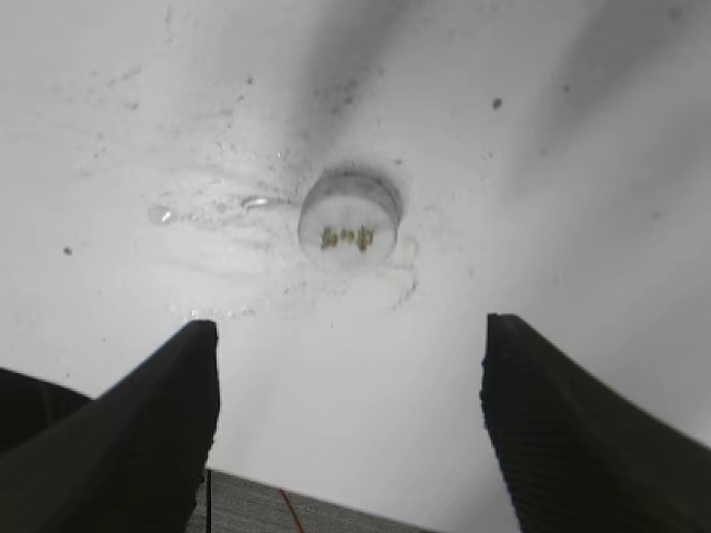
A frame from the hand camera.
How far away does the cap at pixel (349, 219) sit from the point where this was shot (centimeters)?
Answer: About 15.6 centimeters.
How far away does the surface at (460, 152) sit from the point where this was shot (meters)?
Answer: About 0.153 meters.
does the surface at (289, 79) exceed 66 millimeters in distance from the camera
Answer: Yes.
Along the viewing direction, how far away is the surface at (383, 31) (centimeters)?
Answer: About 13.6 centimeters.
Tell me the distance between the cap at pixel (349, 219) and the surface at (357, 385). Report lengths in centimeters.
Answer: About 8.0 centimeters.
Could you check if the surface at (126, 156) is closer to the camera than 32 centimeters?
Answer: Yes.
